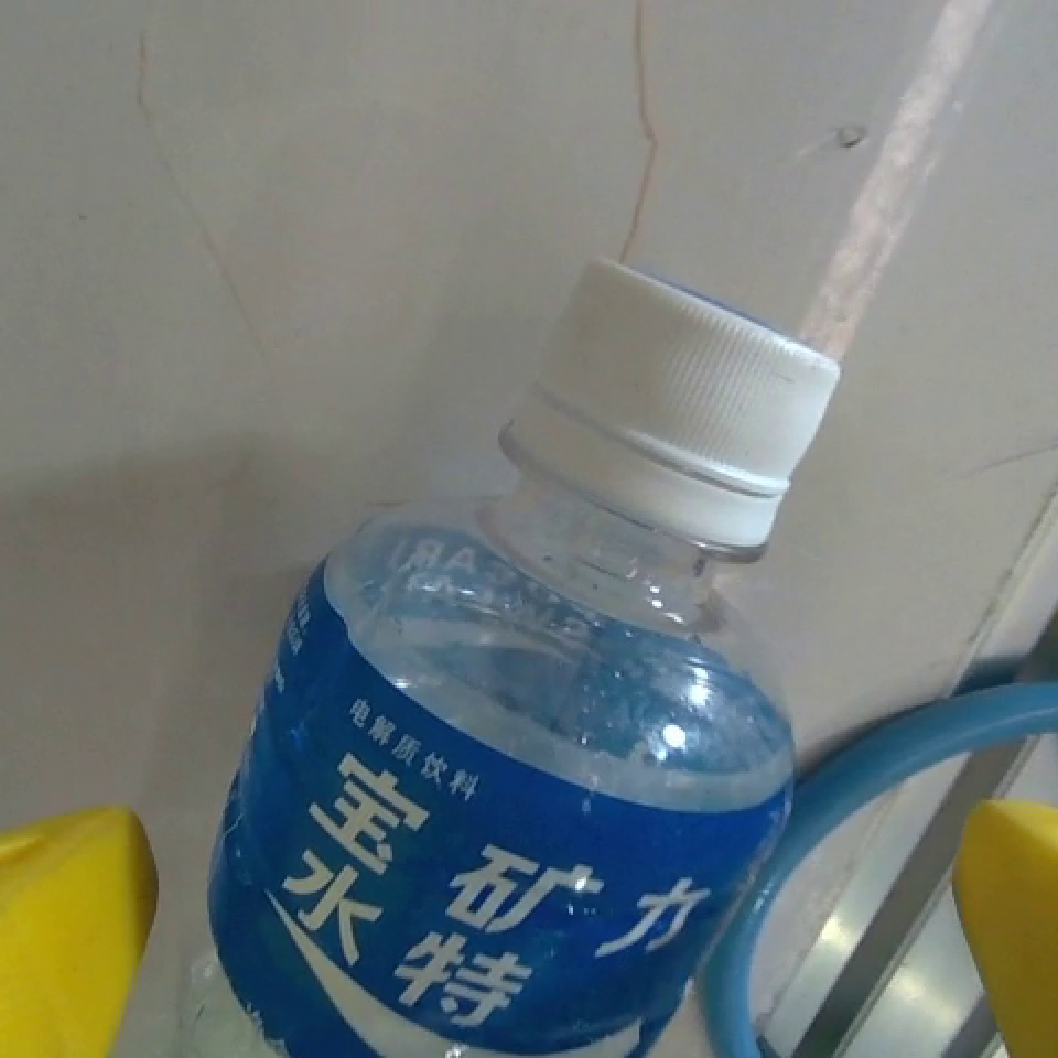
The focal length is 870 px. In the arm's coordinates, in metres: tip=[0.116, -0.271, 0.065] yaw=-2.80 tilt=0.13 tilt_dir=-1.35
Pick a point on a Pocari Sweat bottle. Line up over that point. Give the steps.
Pocari Sweat bottle: pixel (510, 792)
Spot straight below the gripper: (553, 850)
Offset right in the picture ≈ -0.004 m
Offset up in the picture ≈ 0.016 m
Picture right, in the arm's axes = (cos(yaw), sin(yaw)) = (cos(-2.80), sin(-2.80)) = (-0.942, -0.335)
Picture up, in the arm's axes = (-sin(yaw), cos(yaw)) = (0.335, -0.942)
Move = offset right × picture right + offset up × picture up = -0.004 × (-0.942, -0.335) + 0.016 × (0.335, -0.942) = (0.009, -0.014) m
New position = tip + move = (0.116, -0.271) + (0.009, -0.014) = (0.125, -0.285) m
Distance to move = √(0.009² + (-0.014)²) = 0.017 m
Already lined up (within 0.02 m)? 0.017 < 0.02, so yes
